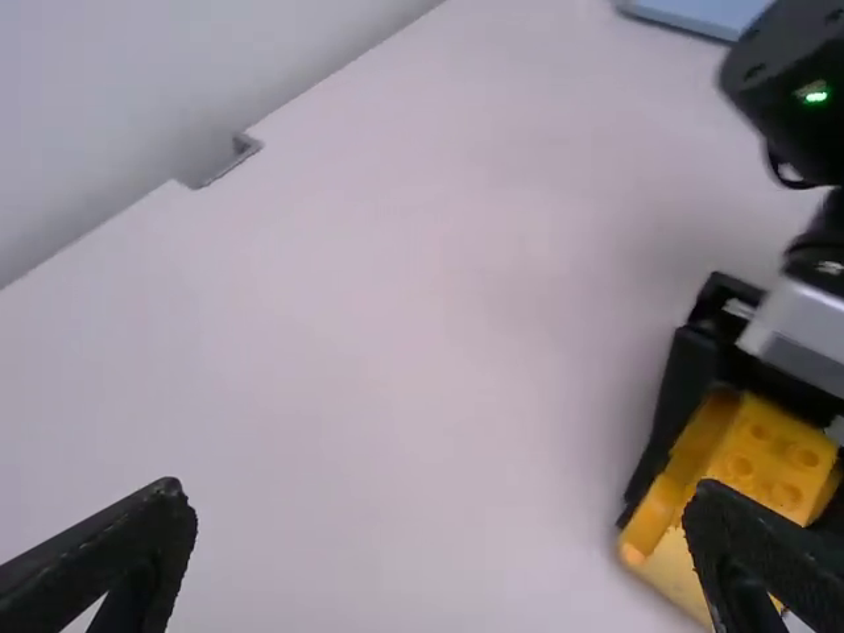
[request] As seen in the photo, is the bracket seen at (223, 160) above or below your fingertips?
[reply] Above.
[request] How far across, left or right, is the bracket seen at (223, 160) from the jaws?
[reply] Left 0.166 metres.
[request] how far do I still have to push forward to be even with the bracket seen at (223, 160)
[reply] 0.348 metres.
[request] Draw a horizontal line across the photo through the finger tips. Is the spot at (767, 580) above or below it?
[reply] Below.
